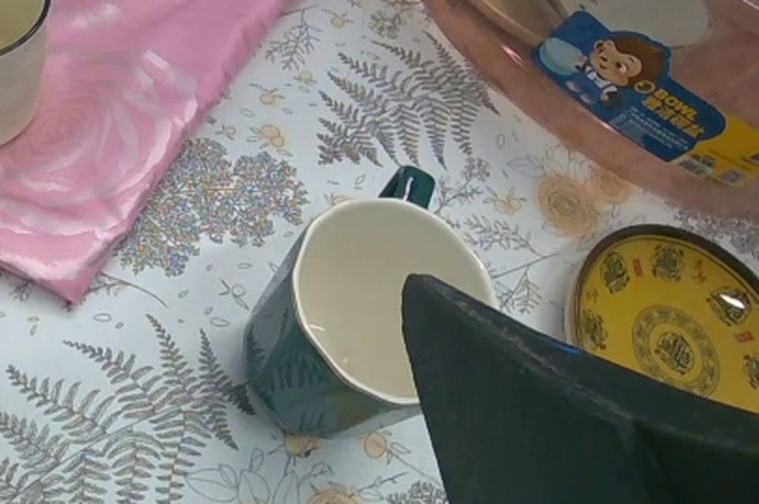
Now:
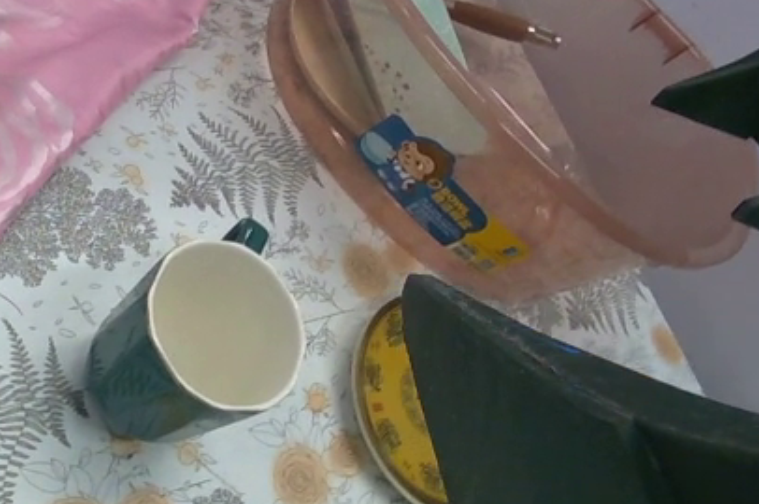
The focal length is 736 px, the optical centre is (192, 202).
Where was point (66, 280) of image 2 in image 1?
[211, 264]
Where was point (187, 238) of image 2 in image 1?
[343, 197]
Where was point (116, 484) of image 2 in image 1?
[296, 486]
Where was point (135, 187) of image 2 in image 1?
[276, 149]
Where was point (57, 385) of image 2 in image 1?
[215, 382]
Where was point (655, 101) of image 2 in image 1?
out of view
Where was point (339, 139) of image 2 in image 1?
[511, 54]
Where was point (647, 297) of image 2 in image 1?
out of view
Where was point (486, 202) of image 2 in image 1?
[719, 99]
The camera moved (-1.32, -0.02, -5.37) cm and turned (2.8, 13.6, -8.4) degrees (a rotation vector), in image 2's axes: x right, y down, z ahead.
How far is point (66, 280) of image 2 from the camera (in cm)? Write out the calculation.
Same point in image 1: (211, 264)
Lens distortion: small
Corrected for the turn = (211, 264) rotated by (-2.8, -13.6, 8.4) degrees = (22, 291)
Disparity in x = 22 − 66 = -44 px
Pixels from centre = 22 − 192 = -170 px
Depth = (focal length × move right − pixels from centre × move ahead) / disparity = (736 × (-1.32) − (-170) × (-5.37)) / (-44) = (-971.52 − 912.9) / (-44) = -1884.42 / (-44) = 42.8 cm
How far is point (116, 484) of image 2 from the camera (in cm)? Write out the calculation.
Same point in image 1: (296, 486)
Lens distortion: small
Corrected for the turn = (296, 486) rotated by (-2.8, -13.6, 8.4) degrees = (75, 528)
Disparity in y = 528 − 484 = 44 px
Pixels from centre = 528 − 202 = 326 px
Depth = (focal length × move down − pixels from centre × move ahead) / disparity = (736 × (-0.02) − 326 × (-5.37)) / 44 = (-14.72 − (-1750.62)) / 44 = 1735.9 / 44 = 39.5 cm
